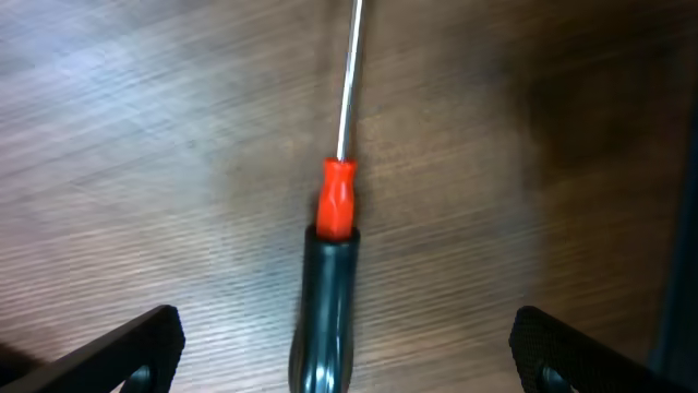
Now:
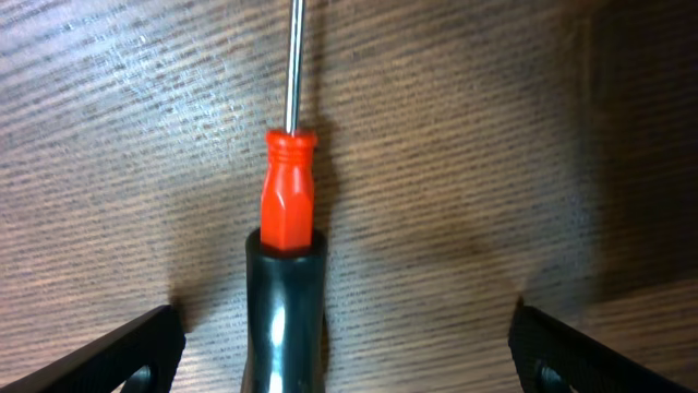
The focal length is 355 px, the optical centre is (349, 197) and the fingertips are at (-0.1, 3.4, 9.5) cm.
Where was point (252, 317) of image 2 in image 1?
[307, 285]
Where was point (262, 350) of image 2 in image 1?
[313, 311]
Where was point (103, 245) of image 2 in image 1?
[187, 241]
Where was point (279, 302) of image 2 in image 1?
[328, 274]
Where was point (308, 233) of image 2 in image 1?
[349, 228]
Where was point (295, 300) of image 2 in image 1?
[338, 275]
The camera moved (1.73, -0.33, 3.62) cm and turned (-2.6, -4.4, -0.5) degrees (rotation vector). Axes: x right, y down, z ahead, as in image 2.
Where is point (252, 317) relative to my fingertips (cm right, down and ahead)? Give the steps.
Same point in image 1: (307, 285)
Lens distortion: small
With the camera's turn undone = (307, 285) rotated by (2.6, 4.4, 0.5) degrees = (334, 267)
Shift in x = 334 - 252 = 82 px
Pixels from centre = 334 - 349 = -15 px
Depth = (focal length * move right - pixels from centre * move ahead) / shift = (355 * 1.73 - (-15) * 3.62) / 82 = (614.15 - (-54.3)) / 82 = 668.45 / 82 = 8.2 cm
Right of the camera = (x - centre x) * depth / focal length = (252 - 349) * 8.2 / 355 = -2.2 cm
Down from the camera = (y - centre y) * depth / focal length = (317 - 197) * 8.2 / 355 = 2.8 cm
Offset = (right, down, depth) - fingertips = (-2.2, 2.8, 8.2) - (-0.1, 3.4, 9.5) = (-2.1, -0.6, -1.3) cm
Between the fingers? maybe
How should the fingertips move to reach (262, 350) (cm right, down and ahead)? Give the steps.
Same point in image 1: (313, 311)
Lens distortion: small
With the camera's turn undone = (313, 311) rotated by (2.6, 4.4, 0.5) degrees = (340, 293)
Shift in x = 340 - 262 = 78 px
Pixels from centre = 340 - 349 = -9 px
Depth = (focal length * move right - pixels from centre * move ahead) / shift = (355 * 1.73 - (-9) * 3.62) / 78 = (614.15 - (-32.58)) / 78 = 646.73 / 78 = 8.3 cm
Right of the camera = (x - centre x) * depth / focal length = (262 - 349) * 8.3 / 355 = -2.0 cm
Down from the camera = (y - centre y) * depth / focal length = (350 - 197) * 8.3 / 355 = 3.6 cm
Offset = (right, down, depth) - fingertips = (-2.0, 3.6, 8.3) - (-0.1, 3.4, 9.5) = (-1.9, 0.2, -1.2) cm
Between the fingers? yes
